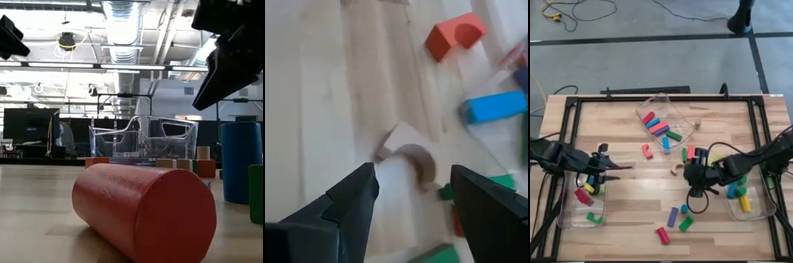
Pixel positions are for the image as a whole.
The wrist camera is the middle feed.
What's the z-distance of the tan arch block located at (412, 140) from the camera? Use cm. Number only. 19.8
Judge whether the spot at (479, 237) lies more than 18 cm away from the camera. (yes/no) No
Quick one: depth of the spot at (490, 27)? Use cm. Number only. 31.8
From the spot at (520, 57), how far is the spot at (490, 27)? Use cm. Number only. 5.5
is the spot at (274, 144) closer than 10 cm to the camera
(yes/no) No
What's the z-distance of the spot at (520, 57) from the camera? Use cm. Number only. 31.3
